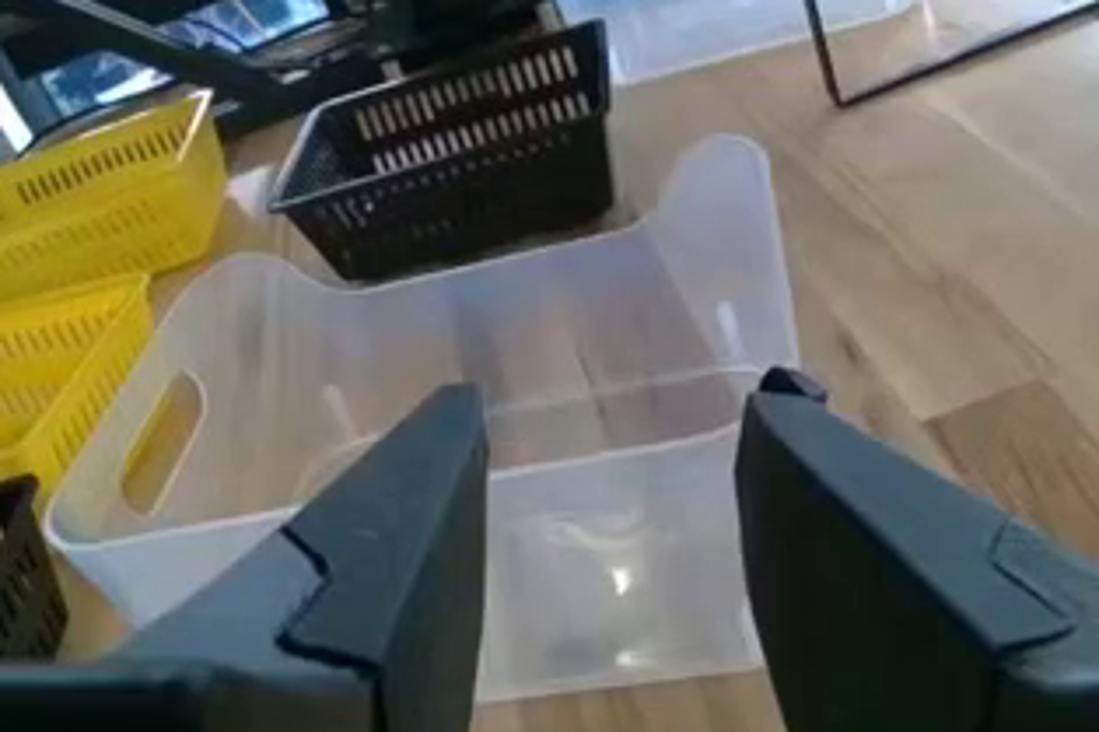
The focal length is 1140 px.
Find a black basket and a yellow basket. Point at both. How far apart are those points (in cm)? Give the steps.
Black basket: pixel (446, 162), depth: about 48.2 cm
Yellow basket: pixel (96, 208), depth: about 58.3 cm
Difference in the image plane: about 18.6 cm
Depth difference = 58.3 - 48.2 = 10.1 cm
Total distance = sqrt(difference in the image plane^2 + depth difference^2) = sqrt(18.6^2 + 10.1^2) = 21.2 cm
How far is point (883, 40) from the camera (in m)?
0.552
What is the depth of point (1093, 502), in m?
0.290
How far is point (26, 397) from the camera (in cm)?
50.2
